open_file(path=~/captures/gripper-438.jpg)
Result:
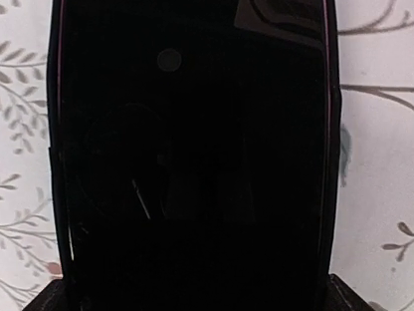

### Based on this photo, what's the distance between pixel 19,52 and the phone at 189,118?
Estimated: 6 cm.

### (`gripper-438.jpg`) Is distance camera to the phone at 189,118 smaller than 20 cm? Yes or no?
Yes

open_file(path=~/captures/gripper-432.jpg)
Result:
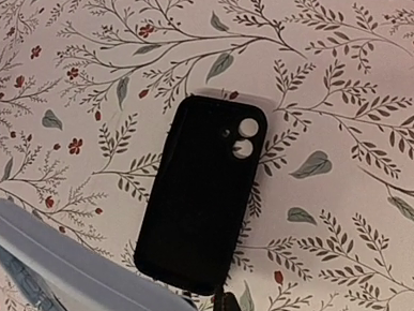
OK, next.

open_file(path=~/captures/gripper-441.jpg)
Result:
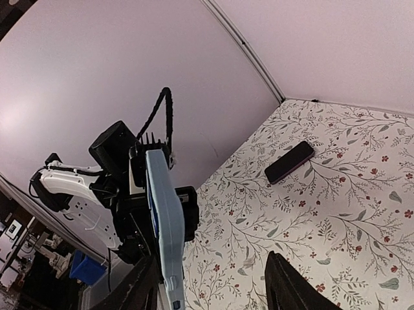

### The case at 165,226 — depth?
10 cm or so.

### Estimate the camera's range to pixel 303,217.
About 42 cm from the camera.

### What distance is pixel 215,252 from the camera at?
Estimated at 52 cm.

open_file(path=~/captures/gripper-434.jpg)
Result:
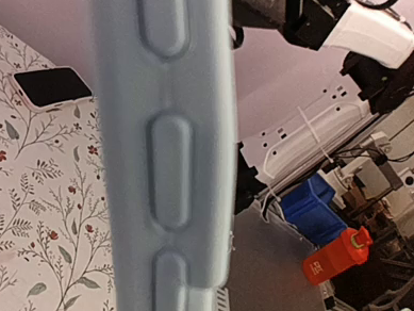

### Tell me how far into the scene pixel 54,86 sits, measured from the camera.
Roughly 53 cm from the viewpoint.

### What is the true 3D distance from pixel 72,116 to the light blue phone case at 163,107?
54 cm

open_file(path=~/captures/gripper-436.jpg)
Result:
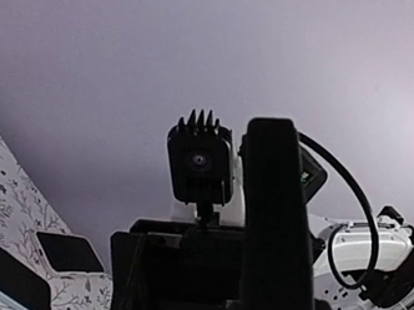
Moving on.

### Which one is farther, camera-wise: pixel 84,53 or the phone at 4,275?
That's pixel 84,53.

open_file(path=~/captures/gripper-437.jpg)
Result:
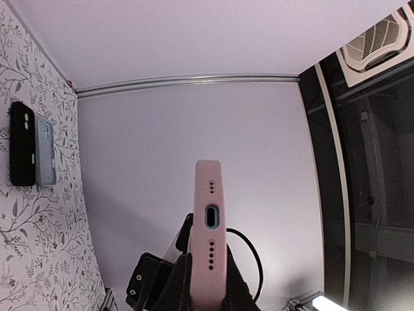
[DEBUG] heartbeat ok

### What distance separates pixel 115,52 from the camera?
Roughly 54 cm.

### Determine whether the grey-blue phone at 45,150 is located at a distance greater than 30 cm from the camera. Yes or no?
Yes

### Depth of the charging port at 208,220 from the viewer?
Roughly 8 cm from the viewpoint.

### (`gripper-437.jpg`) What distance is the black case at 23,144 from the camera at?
31 cm, roughly.

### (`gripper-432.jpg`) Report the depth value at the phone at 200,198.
I'd estimate 28 cm.

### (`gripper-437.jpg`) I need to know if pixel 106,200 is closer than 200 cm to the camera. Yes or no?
Yes

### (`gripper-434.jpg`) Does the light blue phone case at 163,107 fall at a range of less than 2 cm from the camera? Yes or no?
No

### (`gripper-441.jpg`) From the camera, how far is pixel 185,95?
It's about 76 cm away.

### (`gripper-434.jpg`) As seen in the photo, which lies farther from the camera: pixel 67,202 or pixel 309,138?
Pixel 309,138 sits farther back.

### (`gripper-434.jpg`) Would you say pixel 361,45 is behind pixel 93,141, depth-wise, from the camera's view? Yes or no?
No

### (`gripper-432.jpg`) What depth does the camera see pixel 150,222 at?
I'd say 29 cm.

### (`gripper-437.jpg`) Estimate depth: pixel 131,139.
Maybe 75 cm.

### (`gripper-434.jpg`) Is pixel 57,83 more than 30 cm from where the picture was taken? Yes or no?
Yes

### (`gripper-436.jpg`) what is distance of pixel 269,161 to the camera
Its depth is about 8 cm.

